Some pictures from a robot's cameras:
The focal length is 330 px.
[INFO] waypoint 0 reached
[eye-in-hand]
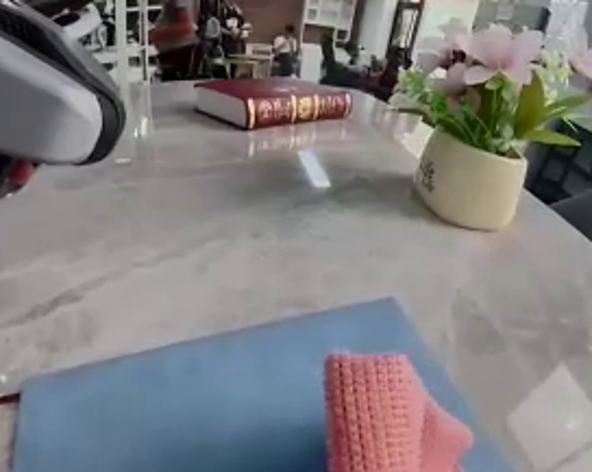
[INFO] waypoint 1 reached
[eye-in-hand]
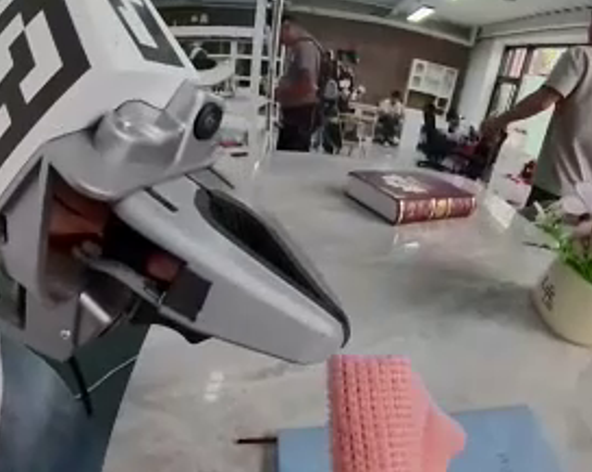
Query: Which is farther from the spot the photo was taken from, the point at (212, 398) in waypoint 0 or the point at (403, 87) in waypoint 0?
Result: the point at (403, 87) in waypoint 0
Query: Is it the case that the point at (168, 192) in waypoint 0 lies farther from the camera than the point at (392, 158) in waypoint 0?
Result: no
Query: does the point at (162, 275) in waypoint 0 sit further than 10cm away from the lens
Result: yes
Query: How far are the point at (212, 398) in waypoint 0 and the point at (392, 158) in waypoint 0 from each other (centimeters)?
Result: 40.8cm
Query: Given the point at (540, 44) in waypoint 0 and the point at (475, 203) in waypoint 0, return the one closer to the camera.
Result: the point at (540, 44) in waypoint 0
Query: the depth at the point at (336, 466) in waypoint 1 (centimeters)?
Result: 6.5cm
